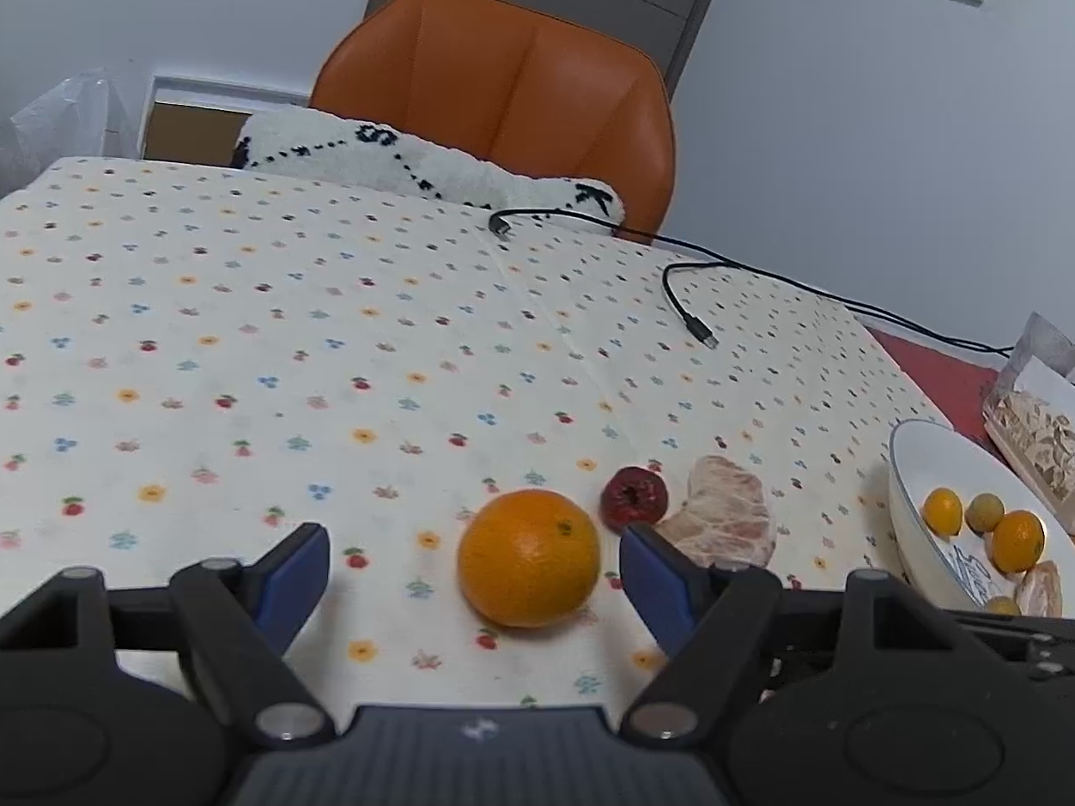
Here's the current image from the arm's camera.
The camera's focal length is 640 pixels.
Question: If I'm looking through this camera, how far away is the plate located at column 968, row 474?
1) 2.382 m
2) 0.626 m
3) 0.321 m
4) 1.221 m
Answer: 3

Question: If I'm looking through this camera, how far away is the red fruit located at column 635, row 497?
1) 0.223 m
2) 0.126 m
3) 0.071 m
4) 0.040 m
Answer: 1

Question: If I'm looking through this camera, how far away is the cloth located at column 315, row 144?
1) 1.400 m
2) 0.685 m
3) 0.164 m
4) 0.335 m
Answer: 2

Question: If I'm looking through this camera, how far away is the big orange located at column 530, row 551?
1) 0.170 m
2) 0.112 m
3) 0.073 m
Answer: 1

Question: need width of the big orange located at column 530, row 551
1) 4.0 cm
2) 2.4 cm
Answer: 1

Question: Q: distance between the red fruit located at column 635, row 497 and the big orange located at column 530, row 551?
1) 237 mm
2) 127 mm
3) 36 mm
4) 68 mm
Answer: 4

